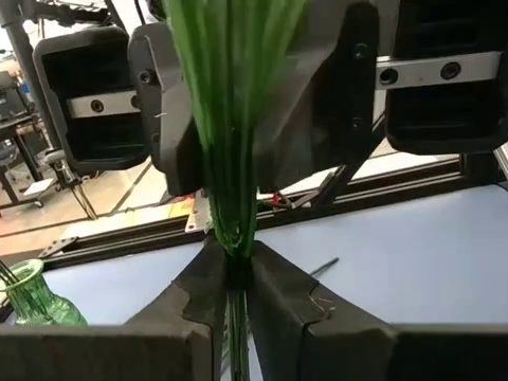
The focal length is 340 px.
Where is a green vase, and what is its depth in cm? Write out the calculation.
Position in the image: (44, 308)
Edges: (16, 319), (52, 292)
Size in pixels = √((52 − 16)² + (319 − 292)²) = 45 px
Actual size ≈ 4.6 cm
Depth = focal length × actual size / size in pixels = 340 × 4.6 / 45 = 34.8 cm
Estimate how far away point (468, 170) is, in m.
0.489
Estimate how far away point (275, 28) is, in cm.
7.4
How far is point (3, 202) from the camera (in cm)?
416.7
